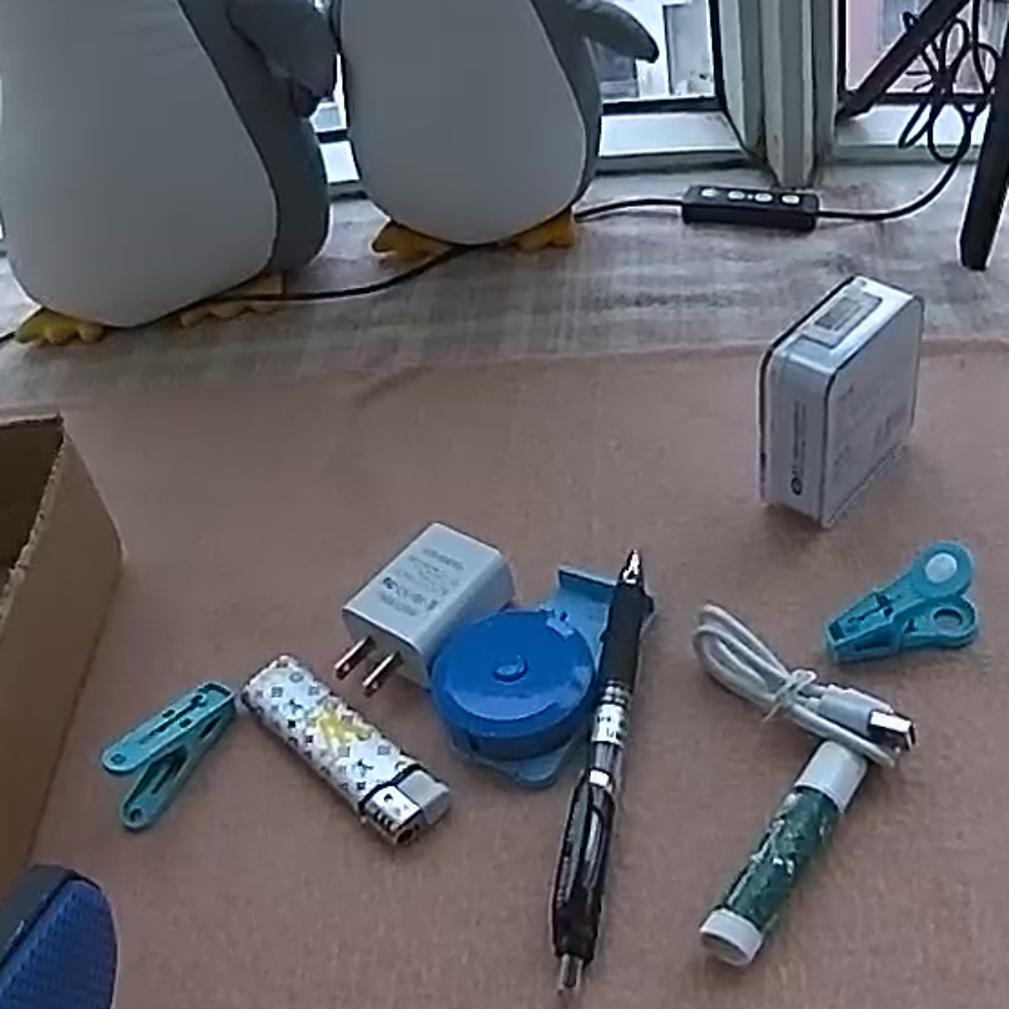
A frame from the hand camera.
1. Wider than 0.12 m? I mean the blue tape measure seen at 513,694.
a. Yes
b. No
b. No
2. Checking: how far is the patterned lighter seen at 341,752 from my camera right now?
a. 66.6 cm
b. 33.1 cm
b. 33.1 cm
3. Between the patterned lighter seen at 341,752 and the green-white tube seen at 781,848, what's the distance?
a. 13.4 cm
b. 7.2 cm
a. 13.4 cm
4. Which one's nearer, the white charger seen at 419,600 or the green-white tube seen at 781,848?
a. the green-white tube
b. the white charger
a. the green-white tube
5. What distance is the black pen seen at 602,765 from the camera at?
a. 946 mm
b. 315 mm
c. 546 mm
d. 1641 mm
b. 315 mm
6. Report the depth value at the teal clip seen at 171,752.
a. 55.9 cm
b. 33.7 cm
b. 33.7 cm
